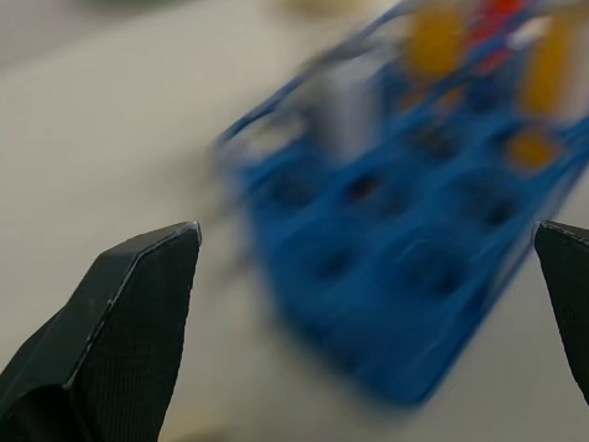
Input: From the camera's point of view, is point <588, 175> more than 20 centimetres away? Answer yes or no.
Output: Yes
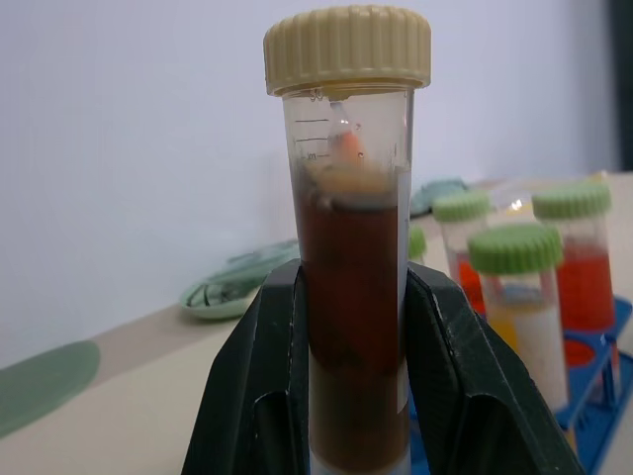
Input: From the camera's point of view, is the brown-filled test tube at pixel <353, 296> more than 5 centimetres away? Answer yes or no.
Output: Yes
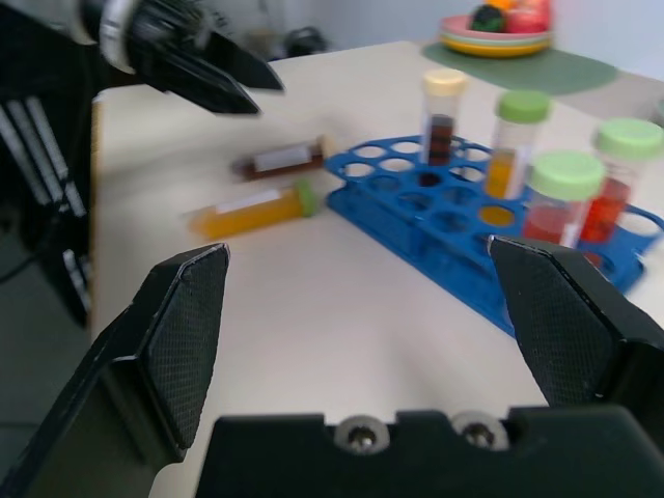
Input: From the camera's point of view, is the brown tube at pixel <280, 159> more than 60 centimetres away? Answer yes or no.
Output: No
